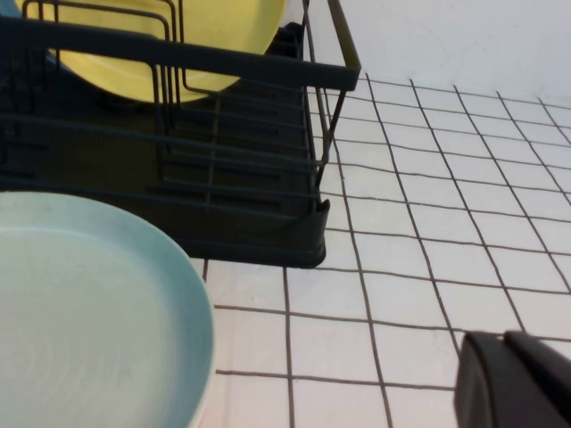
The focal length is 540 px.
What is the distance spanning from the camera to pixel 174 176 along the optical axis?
1.176 feet

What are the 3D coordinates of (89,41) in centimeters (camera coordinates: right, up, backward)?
(-8.6, 8.2, -24.9)

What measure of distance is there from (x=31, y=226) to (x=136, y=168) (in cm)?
7.9

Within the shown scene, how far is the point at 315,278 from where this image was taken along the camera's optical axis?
0.335 meters

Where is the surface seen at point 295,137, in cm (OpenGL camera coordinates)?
(1.4, 6.5, -42.4)

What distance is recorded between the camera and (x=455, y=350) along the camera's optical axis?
31.5 cm

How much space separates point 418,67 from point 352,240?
0.932 ft

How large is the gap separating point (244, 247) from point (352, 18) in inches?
12.24

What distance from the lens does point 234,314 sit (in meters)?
0.303

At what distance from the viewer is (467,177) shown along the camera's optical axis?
0.460 meters

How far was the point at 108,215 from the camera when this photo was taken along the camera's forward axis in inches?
12.03

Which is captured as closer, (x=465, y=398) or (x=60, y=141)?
(x=465, y=398)

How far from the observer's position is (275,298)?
1.038 feet

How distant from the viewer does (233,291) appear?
31.4 centimetres

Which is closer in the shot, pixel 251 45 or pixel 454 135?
pixel 251 45

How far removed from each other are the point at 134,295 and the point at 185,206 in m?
0.061

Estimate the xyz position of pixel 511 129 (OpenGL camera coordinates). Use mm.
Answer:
(231, 90, -538)

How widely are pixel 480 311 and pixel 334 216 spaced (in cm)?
11.5

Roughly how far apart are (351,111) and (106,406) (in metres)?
0.353

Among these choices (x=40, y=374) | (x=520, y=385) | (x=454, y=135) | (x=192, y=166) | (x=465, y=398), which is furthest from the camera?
(x=454, y=135)

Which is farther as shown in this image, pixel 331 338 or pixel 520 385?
pixel 331 338

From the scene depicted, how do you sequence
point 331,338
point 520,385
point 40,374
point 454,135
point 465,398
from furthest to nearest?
point 454,135 > point 331,338 > point 40,374 > point 465,398 > point 520,385

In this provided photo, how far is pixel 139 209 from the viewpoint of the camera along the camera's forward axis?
32.5cm
